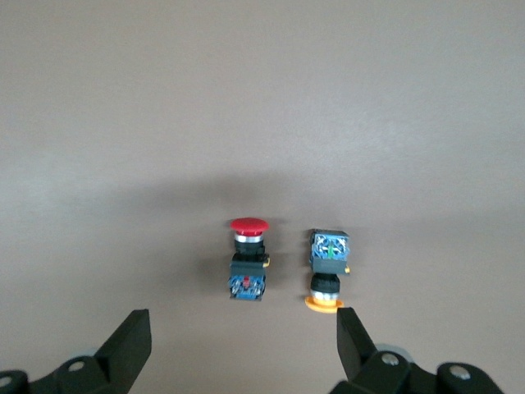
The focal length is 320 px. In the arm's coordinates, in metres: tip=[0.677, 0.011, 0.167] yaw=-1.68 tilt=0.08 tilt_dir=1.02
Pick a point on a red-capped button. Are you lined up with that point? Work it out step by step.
Red-capped button: pixel (247, 226)
Going straight down, the gripper lands at: (263, 245)
Error right in the image ≈ -0.015 m
Error up in the image ≈ 0.020 m
Image right, in the arm's axes = (cos(yaw), sin(yaw)) = (cos(-1.68), sin(-1.68)) = (-0.109, -0.994)
Image up, in the arm's axes = (-sin(yaw), cos(yaw)) = (0.994, -0.109)
Move = error right × image right + error up × image up = -0.015 × (-0.109, -0.994) + 0.020 × (0.994, -0.109) = (0.022, 0.013) m
Goal = tip + move = (0.677, 0.011) + (0.022, 0.013) = (0.699, 0.024) m
Length of the move = √(0.022² + 0.013²) = 0.026 m
Lined up (within 0.02 m)? 0.026 ≥ 0.02, so no
